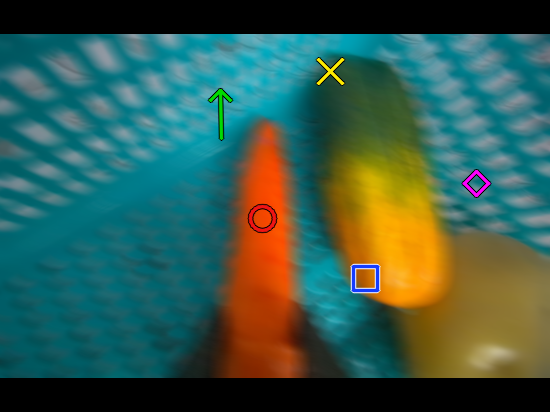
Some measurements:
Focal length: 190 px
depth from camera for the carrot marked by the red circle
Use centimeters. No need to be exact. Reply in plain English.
The distance between the camera and the carrot marked by the red circle comes out to 9 cm.
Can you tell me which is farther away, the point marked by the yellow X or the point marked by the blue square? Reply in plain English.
Between the point marked by the yellow X and the point marked by the blue square, the one lying at greater depth is the point marked by the yellow X.
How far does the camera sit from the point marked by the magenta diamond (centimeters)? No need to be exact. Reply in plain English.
Seen from the camera, the point marked by the magenta diamond lies at a depth of 10 cm.
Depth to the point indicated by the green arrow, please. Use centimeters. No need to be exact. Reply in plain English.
The distance from the camera to the point indicated by the green arrow is 9 cm.
